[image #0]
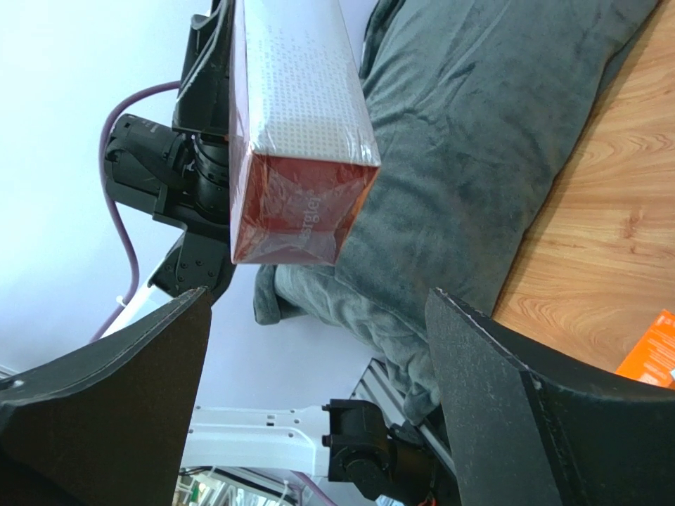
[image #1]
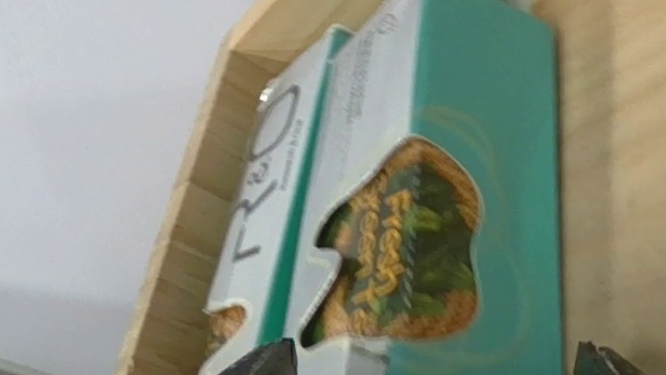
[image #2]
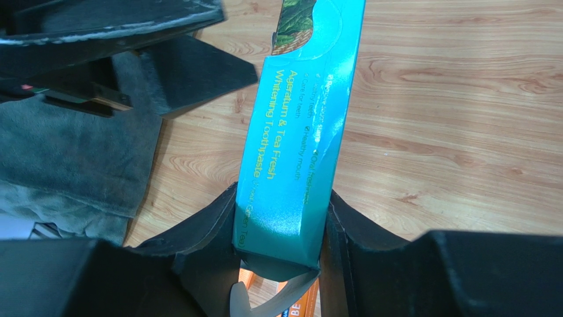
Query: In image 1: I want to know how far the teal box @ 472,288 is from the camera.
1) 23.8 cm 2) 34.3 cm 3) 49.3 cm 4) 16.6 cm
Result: 4) 16.6 cm
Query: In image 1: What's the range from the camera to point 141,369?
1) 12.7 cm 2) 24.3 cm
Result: 2) 24.3 cm
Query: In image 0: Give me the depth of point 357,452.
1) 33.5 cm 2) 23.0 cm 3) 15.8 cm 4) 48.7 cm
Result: 4) 48.7 cm
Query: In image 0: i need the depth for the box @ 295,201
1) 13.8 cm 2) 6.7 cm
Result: 1) 13.8 cm
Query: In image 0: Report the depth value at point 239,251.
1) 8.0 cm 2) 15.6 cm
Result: 2) 15.6 cm
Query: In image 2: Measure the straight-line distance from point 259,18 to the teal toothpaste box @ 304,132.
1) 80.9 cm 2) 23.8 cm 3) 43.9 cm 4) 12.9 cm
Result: 3) 43.9 cm
